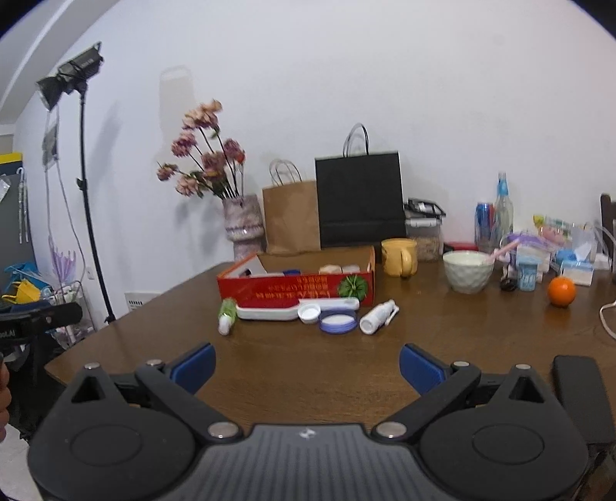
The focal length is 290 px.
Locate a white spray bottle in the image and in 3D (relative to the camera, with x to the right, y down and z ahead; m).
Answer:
(377,318), at (0.108, 0.064, 0.444)

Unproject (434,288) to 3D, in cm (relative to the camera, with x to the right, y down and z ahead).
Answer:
(27.3, 2.4, 58.8)

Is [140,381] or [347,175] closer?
[140,381]

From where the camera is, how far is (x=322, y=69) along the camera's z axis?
0.79 m

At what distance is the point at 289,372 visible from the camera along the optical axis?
0.37m

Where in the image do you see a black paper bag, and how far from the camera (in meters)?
(360,199), 0.796 meters

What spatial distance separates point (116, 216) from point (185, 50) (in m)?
0.91

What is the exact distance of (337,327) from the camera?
45.5 cm

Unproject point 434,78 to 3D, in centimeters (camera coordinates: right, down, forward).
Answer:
(40.4, -64.3, 69.5)

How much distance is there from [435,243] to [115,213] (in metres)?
1.50

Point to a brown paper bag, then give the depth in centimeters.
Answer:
(291, 218), 92.0 centimeters

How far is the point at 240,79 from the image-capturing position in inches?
34.16

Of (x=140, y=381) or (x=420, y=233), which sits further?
(x=420, y=233)

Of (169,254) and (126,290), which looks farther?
(126,290)

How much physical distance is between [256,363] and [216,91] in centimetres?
103.4

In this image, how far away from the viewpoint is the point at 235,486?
0.04 meters

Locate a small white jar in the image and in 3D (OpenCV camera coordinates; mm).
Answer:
(310, 313), at (2, 63, 505)

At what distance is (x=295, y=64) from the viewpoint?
0.80 metres

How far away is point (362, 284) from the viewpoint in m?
0.53

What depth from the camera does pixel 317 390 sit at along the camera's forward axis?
32.7 cm

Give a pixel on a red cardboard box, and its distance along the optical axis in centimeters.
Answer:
[297, 291], 56.5 centimeters

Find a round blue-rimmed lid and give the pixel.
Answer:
(338, 322)

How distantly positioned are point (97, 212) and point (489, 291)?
1.83 metres
